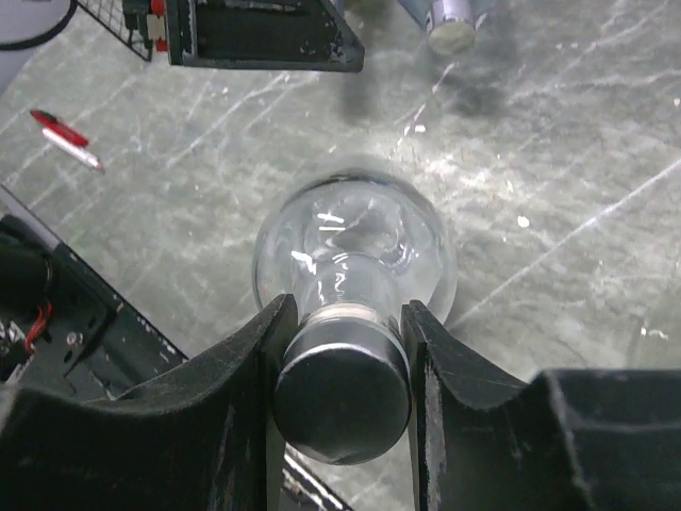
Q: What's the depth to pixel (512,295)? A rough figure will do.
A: 12 inches, roughly.
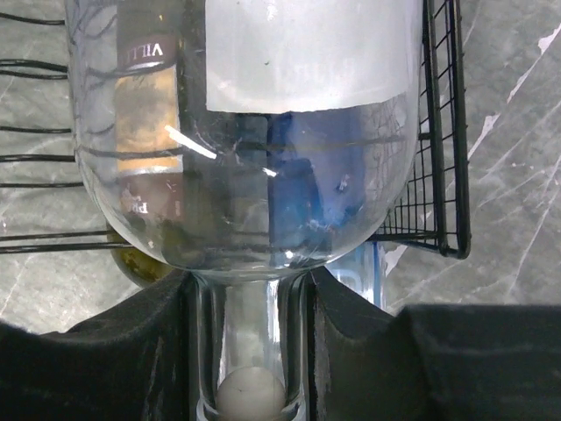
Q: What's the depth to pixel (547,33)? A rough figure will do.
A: 11 inches, roughly.
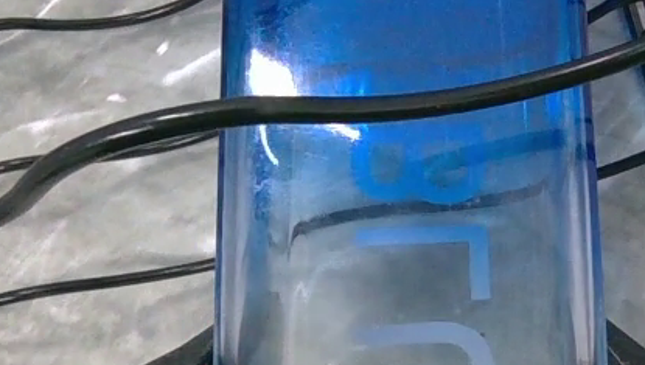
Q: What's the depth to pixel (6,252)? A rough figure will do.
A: 9 inches, roughly.
